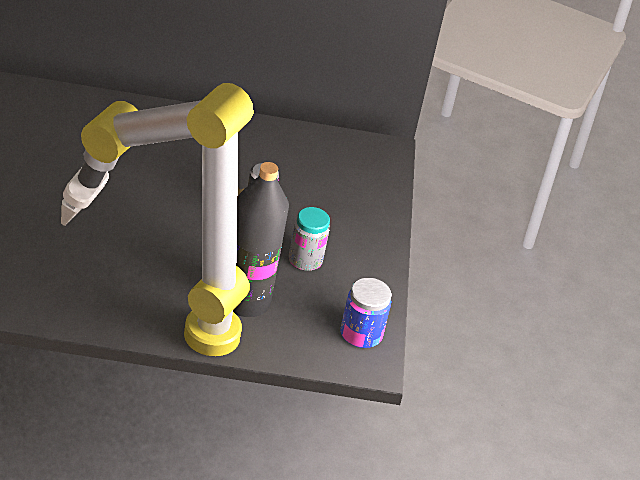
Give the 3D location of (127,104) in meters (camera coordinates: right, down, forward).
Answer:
(-0.319, -0.225, 3.072)

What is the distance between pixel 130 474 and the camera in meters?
4.01

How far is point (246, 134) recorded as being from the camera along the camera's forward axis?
3628mm

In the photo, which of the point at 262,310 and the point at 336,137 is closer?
the point at 262,310

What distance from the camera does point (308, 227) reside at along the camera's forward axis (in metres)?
3.30

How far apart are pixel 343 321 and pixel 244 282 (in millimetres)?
210

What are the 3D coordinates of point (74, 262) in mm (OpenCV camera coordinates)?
(-437, 40, 3295)

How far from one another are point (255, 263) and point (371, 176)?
498mm

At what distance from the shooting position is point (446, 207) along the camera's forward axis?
15.800 feet

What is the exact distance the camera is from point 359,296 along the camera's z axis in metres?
3.19

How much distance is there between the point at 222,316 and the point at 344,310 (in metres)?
0.25

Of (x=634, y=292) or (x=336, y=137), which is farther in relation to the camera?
(x=634, y=292)

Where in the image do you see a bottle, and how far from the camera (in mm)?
[260, 238], 3132 mm

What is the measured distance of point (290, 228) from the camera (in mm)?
3447

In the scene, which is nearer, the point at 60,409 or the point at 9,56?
the point at 9,56

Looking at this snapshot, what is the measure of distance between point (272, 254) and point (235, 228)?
0.492 ft

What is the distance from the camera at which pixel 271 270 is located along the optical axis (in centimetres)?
320.1

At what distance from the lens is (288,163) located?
3.58 metres
